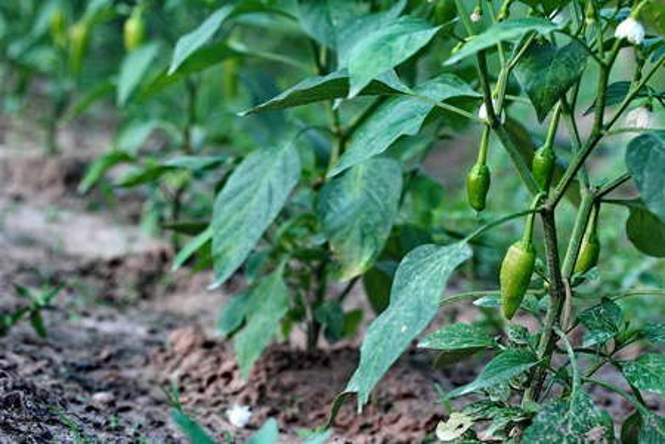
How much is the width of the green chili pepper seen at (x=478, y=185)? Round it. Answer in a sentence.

The breadth of the green chili pepper seen at (x=478, y=185) is about 0.01 m.

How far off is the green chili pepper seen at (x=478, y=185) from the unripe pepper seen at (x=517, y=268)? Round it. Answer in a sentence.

The vector from the unripe pepper seen at (x=517, y=268) to the green chili pepper seen at (x=478, y=185) has a length of 0.05 m.

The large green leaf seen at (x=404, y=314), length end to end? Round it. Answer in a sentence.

In the real world, the longest dimension of the large green leaf seen at (x=404, y=314) is about 0.11 m.

